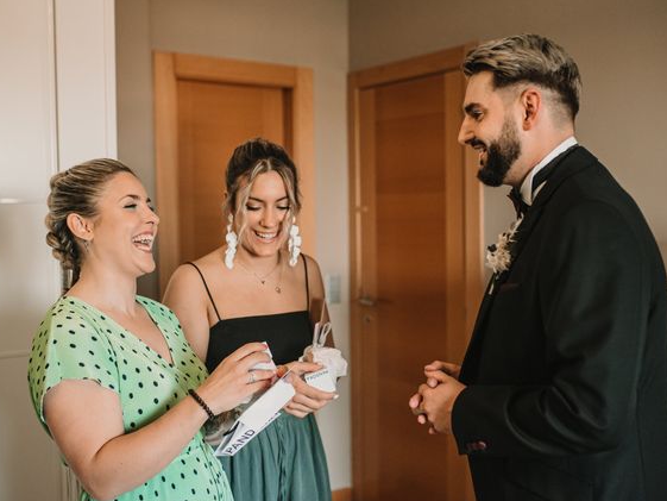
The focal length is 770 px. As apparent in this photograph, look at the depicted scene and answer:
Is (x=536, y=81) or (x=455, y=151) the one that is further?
(x=455, y=151)

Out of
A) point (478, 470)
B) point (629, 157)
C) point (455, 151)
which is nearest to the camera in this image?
point (478, 470)

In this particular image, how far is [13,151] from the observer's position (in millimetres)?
2368

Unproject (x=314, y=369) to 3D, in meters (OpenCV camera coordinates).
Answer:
(-0.05, 0.29, 1.88)

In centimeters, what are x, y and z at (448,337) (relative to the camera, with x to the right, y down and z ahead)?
(54, 41, 362)

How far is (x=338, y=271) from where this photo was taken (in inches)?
165

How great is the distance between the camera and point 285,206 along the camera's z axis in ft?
7.85

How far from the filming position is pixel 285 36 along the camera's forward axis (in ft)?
12.9

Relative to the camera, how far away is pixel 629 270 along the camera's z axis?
1387mm

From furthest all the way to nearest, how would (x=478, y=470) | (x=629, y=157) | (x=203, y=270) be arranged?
(x=629, y=157), (x=203, y=270), (x=478, y=470)

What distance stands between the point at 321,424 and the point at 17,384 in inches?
80.9

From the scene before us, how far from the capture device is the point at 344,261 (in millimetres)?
4200

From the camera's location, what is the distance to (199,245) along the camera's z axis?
12.3 ft

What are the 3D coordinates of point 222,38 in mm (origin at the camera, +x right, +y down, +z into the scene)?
(-536, -1025, 3723)

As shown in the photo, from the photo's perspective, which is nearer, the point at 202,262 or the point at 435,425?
the point at 435,425

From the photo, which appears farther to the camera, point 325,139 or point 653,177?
point 325,139

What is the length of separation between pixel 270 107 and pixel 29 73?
5.70 ft

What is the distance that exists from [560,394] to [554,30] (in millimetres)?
2066

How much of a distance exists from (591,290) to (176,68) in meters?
2.66

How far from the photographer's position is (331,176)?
4.13 metres

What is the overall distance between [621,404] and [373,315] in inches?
108

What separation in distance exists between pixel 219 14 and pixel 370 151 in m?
1.03

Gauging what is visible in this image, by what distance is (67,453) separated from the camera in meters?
1.41
